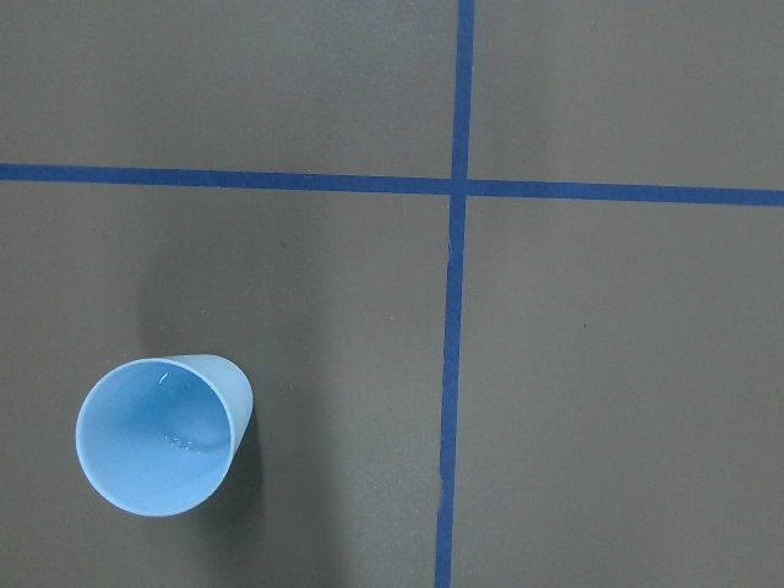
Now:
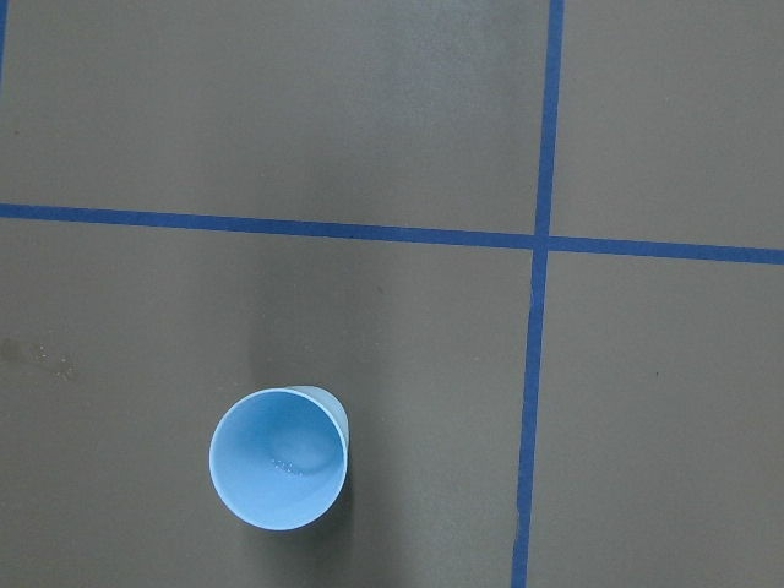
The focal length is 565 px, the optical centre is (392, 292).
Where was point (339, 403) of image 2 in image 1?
[241, 372]
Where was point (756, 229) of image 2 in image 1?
[686, 167]
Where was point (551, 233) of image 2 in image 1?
[470, 176]
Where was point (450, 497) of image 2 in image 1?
[368, 467]
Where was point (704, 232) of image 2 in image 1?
[633, 171]
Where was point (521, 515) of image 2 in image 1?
[444, 481]
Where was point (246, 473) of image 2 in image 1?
[130, 454]
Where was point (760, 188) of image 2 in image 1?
[690, 122]
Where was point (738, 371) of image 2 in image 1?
[668, 320]
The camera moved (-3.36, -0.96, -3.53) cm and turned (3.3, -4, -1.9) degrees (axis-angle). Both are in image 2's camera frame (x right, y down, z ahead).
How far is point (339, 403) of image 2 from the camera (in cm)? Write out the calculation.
Same point in image 1: (241, 372)
Lens distortion: small
With the camera's turn undone = (241, 372) rotated by (-3.3, 4, 1.9) degrees = (278, 400)
Shift in x = 278 - 339 = -61 px
Pixels from centre = 278 - 392 = -114 px
Depth = (focal length × move right - pixels from centre × move ahead) / shift = (565 × (-3.36) - (-114) × (-3.53)) / (-61) = (-1898.4 - 402.42) / (-61) = -2300.82 / (-61) = 37.7 cm
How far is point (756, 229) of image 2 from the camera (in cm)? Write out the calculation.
Same point in image 1: (686, 167)
Lens distortion: small
With the camera's turn undone = (686, 167) rotated by (-3.3, 4, 1.9) degrees = (738, 207)
Shift in y = 207 - 229 = -22 px
Pixels from centre = 207 - 292 = -85 px
Depth = (focal length × move down - pixels from centre × move ahead) / shift = (565 × (-0.96) - (-85) × (-3.53)) / (-22) = (-542.4 - 300.05) / (-22) = -842.45 / (-22) = 38.3 cm
